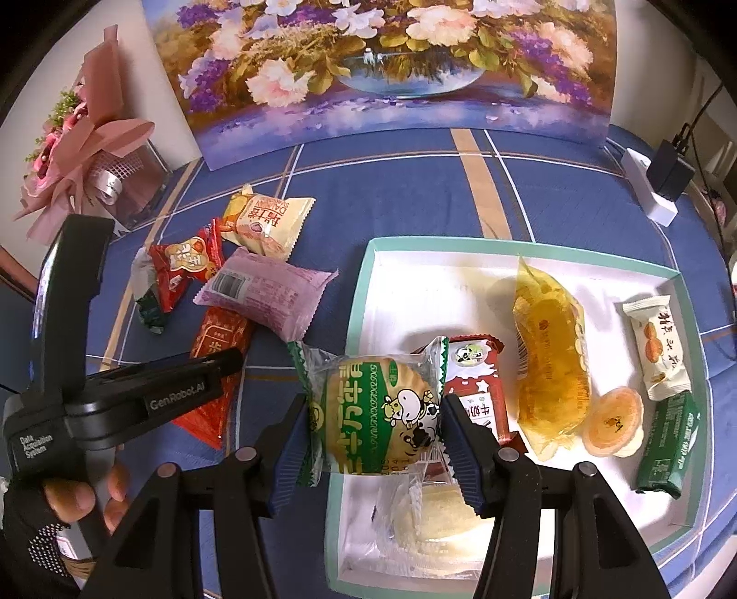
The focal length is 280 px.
The green-and-white cow-print cake packet at (376, 415) sits 9.9 cm from the camera.
Of the white tray at (415, 277) and the yellow cake bag at (548, 364), the more remote from the camera is the white tray.
The red milk packet at (479, 392) sits 14.4 cm from the camera.
As far as I can tell, the point at (485, 260) is 19.4 cm from the camera.
